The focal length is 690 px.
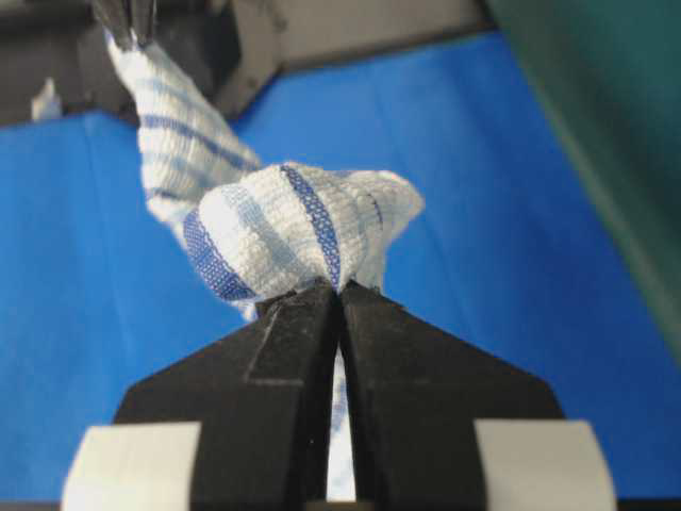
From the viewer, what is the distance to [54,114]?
64.2 centimetres

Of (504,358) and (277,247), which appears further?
(277,247)

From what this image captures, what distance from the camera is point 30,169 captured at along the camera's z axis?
0.609m

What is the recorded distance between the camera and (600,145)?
0.590 metres

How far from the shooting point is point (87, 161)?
61.5 cm

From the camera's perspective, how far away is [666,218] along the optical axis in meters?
0.529

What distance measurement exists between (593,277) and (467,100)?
0.212 metres

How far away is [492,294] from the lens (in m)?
0.570

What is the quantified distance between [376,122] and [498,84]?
0.446 feet

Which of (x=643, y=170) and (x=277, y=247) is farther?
(x=643, y=170)

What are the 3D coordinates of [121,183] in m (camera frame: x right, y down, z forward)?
(-0.187, -0.072, 0.604)

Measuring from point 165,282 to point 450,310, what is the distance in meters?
0.461

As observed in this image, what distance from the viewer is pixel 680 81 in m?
0.488

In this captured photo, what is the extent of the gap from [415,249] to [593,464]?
51.1 centimetres

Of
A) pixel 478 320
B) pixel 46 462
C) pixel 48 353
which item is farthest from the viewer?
pixel 48 353

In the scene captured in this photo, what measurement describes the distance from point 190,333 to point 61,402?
3.1cm

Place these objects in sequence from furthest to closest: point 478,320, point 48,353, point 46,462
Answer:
point 48,353 → point 478,320 → point 46,462

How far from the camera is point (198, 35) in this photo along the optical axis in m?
0.603

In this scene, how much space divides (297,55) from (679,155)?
0.367 meters

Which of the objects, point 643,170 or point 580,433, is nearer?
point 580,433

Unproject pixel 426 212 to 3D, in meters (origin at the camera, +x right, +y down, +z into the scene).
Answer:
(0.078, -0.047, 0.605)

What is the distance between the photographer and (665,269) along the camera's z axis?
54.3 cm

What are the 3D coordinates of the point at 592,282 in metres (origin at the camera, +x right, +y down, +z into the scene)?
(0.214, 0.014, 0.580)
